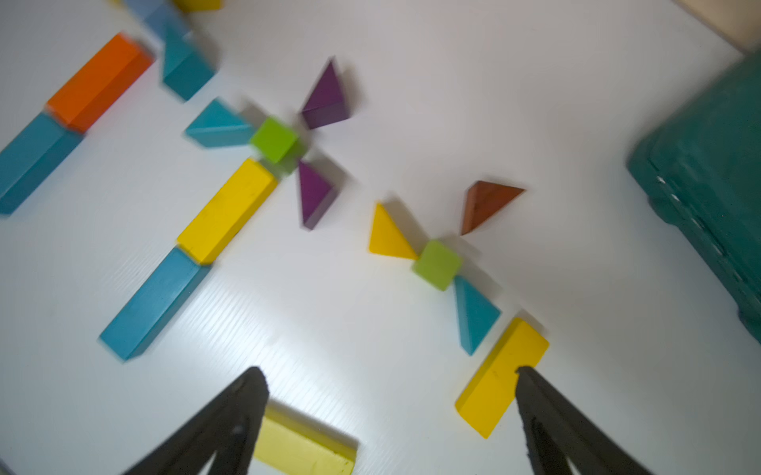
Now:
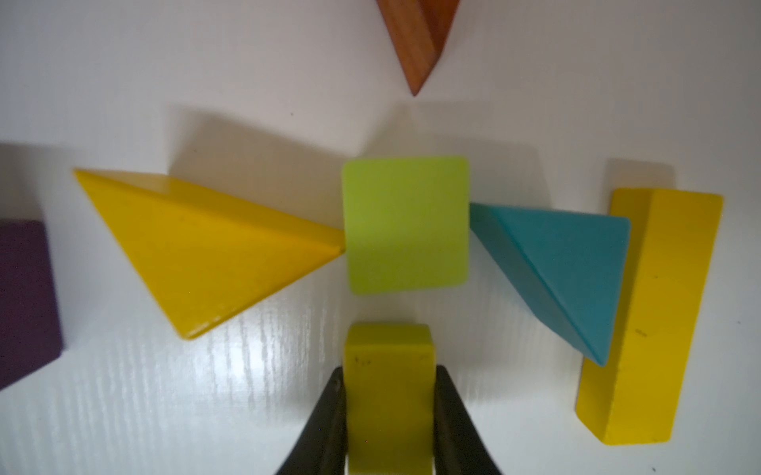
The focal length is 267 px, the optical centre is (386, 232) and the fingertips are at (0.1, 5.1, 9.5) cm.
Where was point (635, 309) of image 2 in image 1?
[496, 362]
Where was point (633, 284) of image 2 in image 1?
[500, 352]
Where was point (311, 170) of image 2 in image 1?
[416, 234]
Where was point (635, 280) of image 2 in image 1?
[501, 351]
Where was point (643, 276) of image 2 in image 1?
[505, 351]
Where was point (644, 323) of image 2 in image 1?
[498, 370]
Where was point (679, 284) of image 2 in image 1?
[517, 366]
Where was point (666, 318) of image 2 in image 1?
[507, 377]
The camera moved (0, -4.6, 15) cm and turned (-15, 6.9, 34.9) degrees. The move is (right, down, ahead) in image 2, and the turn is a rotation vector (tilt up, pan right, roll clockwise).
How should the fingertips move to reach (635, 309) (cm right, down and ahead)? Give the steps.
Same point in image 1: (496, 362)
Lens distortion: small
Without the rotation = (496, 362) rotated by (15, -6.9, -34.9) degrees = (486, 217)
Disparity in x = 486 - 635 = -149 px
Pixels from centre = 486 - 386 = 100 px
Depth = (focal length * move right - pixels from centre * move ahead) / disparity = (267 * 0 - 100 * 15) / (-149) = (0 - 1500) / (-149) = -1500 / (-149) = 10.1 cm
Right of the camera ≈ 9.5 cm
Down from the camera ≈ 2.7 cm
Offset = (right, down, depth) - fingertips = (9.5, 2.7, 10.1) - (0.1, 5.1, 9.5) = (9.4, -2.4, 0.6) cm
Between the fingers? no
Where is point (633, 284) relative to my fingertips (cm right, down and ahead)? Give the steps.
Same point in image 1: (500, 352)
Lens distortion: small
Without the rotation = (500, 352) rotated by (15, -6.9, -34.9) degrees = (485, 208)
Disparity in x = 485 - 633 = -148 px
Pixels from centre = 485 - 386 = 99 px
Depth = (focal length * move right - pixels from centre * move ahead) / disparity = (267 * 0 - 99 * 15) / (-148) = (0 - 1485) / (-148) = -1485 / (-148) = 10.0 cm
Right of the camera ≈ 9.3 cm
Down from the camera ≈ 1.8 cm
Offset = (right, down, depth) - fingertips = (9.3, 1.8, 10.0) - (0.1, 5.1, 9.5) = (9.2, -3.3, 0.5) cm
Between the fingers? no
